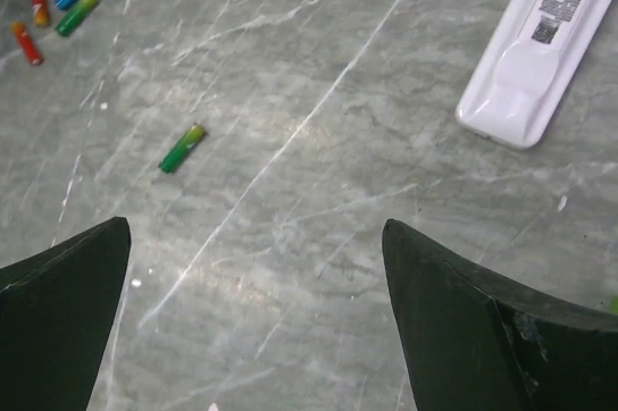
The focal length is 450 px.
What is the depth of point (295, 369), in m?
0.297
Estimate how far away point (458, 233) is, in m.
0.276
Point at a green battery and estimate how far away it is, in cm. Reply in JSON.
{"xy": [197, 132], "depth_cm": 32.6}
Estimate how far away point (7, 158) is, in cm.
38.4
